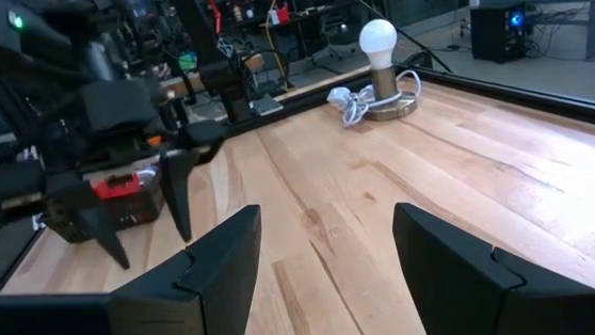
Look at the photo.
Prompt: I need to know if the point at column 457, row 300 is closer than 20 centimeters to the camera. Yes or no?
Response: yes

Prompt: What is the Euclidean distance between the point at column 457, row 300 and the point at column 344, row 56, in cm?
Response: The distance is about 438.0 centimeters.

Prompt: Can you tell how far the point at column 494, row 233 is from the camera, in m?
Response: 0.295 meters or so.

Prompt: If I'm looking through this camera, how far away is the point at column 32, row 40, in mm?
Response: Roughly 252 millimeters.

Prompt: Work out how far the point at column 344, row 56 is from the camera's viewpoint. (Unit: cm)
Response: Estimated at 419.4 centimeters.

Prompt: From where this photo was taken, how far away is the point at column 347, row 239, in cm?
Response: It's 34.0 centimeters away.

